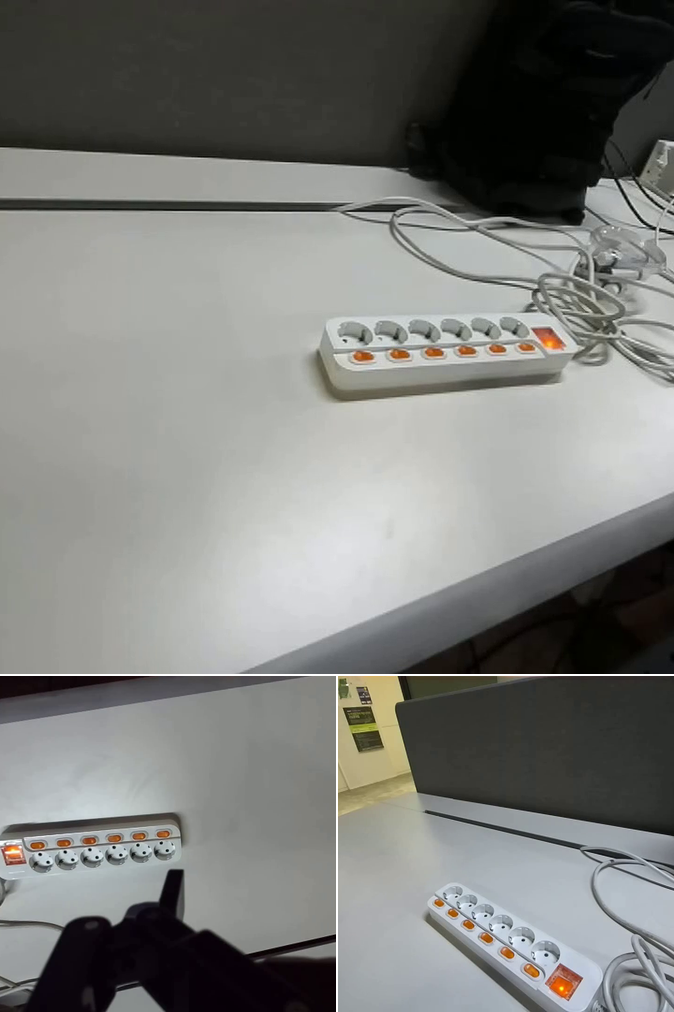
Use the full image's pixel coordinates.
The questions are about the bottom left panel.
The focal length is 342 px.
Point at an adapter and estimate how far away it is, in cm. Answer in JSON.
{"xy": [85, 847], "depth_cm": 59.2}
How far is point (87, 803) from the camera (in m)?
0.60
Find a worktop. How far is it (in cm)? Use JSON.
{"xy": [286, 807], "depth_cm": 66.6}
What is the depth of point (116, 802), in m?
0.61
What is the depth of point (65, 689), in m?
0.54
